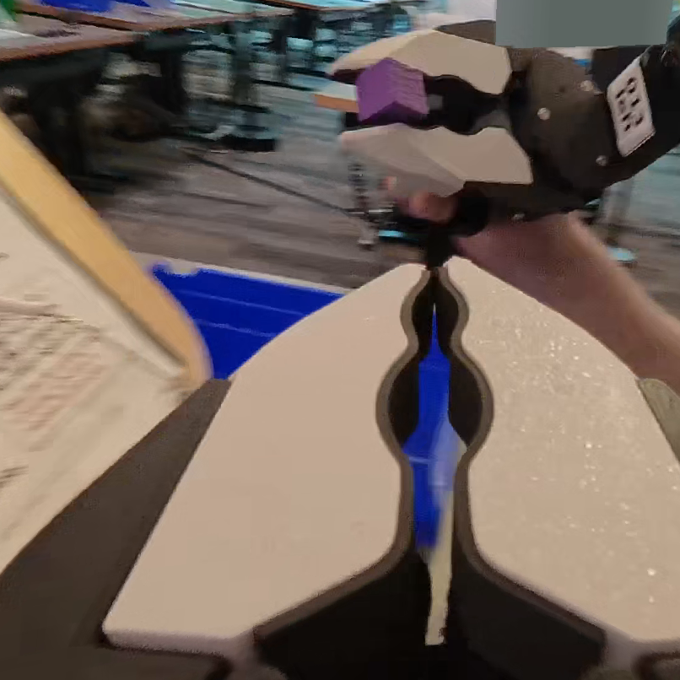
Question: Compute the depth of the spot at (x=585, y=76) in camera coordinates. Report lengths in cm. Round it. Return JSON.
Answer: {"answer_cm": 33}

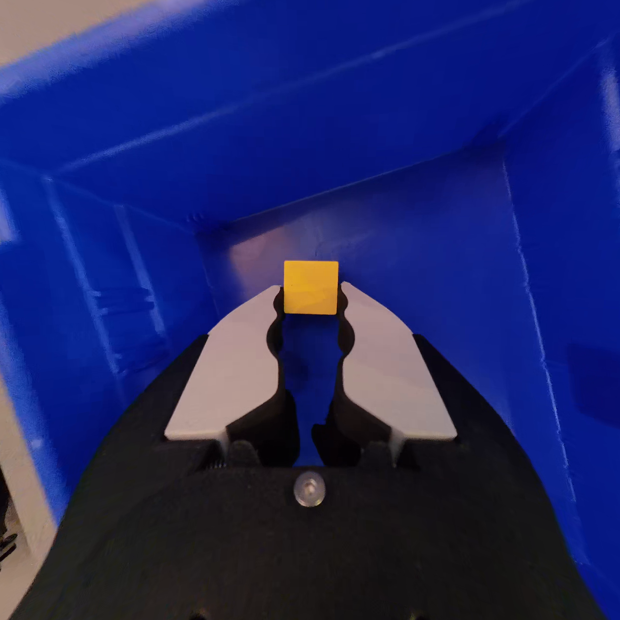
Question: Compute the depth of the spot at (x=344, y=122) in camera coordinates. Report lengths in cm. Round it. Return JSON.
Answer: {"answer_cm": 10}

